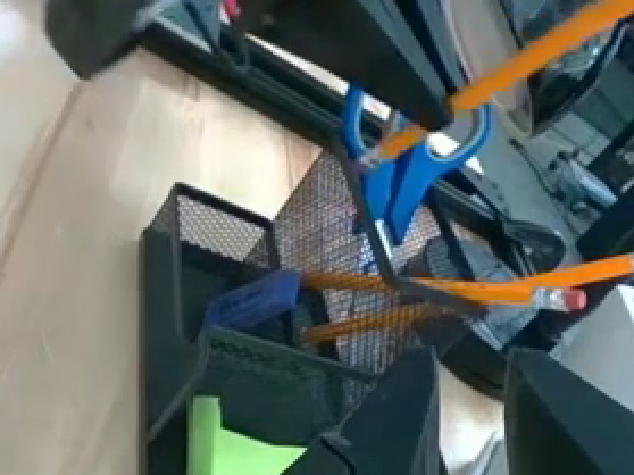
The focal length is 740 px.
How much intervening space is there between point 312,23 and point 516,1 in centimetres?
17.0

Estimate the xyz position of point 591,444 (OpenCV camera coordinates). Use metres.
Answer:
(0.028, 0.021, 0.071)

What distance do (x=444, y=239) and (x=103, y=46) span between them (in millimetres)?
189

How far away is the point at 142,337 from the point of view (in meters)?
0.315

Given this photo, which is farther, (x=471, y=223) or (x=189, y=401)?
(x=471, y=223)

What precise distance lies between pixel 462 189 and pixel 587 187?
11.666 ft

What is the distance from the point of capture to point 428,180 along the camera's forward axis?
352mm

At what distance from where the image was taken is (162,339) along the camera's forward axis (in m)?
0.296

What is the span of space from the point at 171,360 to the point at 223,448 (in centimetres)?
4.2

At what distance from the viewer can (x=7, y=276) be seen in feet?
1.014

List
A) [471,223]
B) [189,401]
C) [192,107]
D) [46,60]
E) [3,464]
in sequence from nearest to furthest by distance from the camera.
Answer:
[3,464]
[189,401]
[46,60]
[192,107]
[471,223]

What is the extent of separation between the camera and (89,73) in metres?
0.209

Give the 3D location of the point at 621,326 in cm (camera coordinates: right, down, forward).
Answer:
(12.6, 3.6, 28.9)

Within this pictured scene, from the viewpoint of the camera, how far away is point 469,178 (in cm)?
65.3

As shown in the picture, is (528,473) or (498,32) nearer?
(528,473)

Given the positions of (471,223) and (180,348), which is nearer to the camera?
(180,348)

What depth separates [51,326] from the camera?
0.302m

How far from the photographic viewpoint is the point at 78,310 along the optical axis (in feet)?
1.036

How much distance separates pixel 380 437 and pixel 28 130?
1.151ft

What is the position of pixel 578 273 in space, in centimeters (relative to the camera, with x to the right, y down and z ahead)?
(10.0, 1.4, 27.1)

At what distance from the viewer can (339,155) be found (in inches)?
13.39

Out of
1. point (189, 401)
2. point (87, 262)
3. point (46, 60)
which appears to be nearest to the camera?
point (189, 401)

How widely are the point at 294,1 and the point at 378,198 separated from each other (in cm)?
12.5
